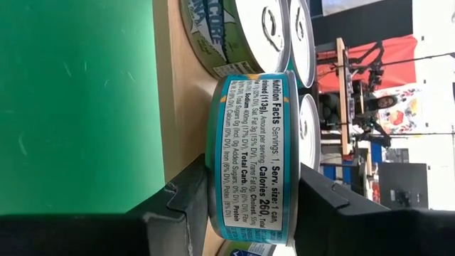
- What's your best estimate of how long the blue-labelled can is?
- 6.8 centimetres.
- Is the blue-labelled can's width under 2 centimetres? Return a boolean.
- False
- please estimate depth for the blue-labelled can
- 8.1 centimetres.
